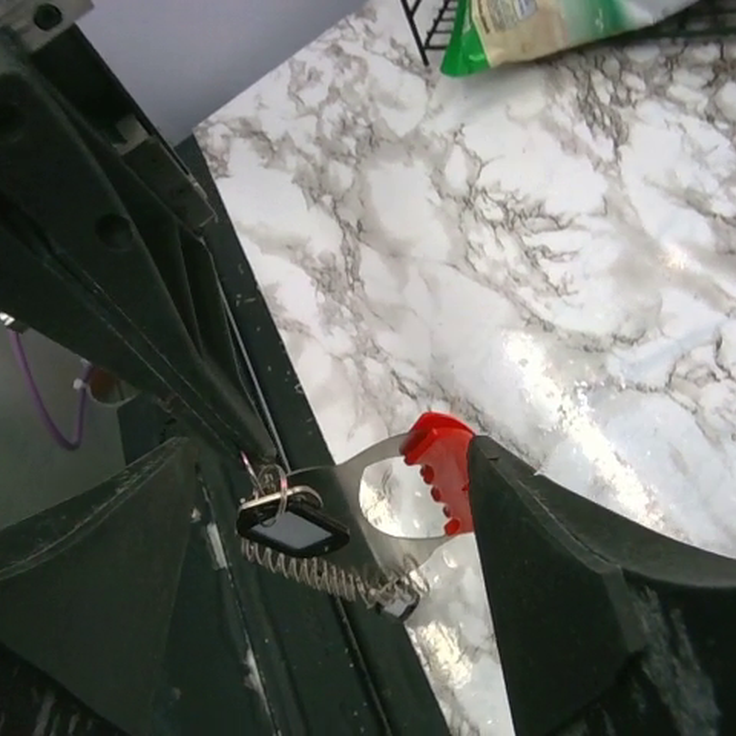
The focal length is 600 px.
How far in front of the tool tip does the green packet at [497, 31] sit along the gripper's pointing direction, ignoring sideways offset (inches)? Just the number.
16.2
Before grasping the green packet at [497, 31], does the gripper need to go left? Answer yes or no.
No.
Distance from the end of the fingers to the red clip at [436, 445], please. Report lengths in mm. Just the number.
70
